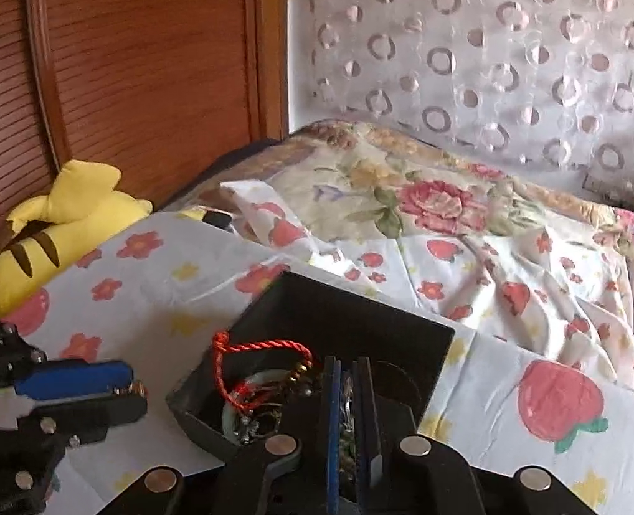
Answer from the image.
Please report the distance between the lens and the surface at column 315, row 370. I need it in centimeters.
around 24.2 cm
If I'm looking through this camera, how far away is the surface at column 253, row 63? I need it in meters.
around 1.165 m
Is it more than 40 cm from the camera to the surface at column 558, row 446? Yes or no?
no
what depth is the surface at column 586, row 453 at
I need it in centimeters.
around 19.6 cm
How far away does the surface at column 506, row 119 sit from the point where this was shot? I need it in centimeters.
around 166.9 cm
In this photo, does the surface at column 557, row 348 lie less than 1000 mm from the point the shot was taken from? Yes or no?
yes
